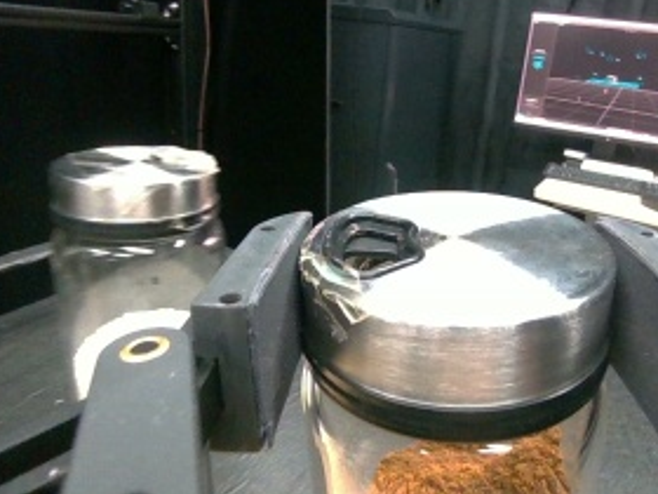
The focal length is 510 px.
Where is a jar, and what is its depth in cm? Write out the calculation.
Pixel: (459, 278)
Edge pixels: (304, 343), (607, 343)
Apparent size = 607 − 304 = 303 px
Physical size ≈ 4.9 cm
Depth = focal length × physical size / apparent size = 510 × 4.9 / 303 = 8.2 cm
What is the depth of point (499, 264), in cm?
8.5
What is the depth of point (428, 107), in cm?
190.1
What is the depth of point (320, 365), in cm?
8.2
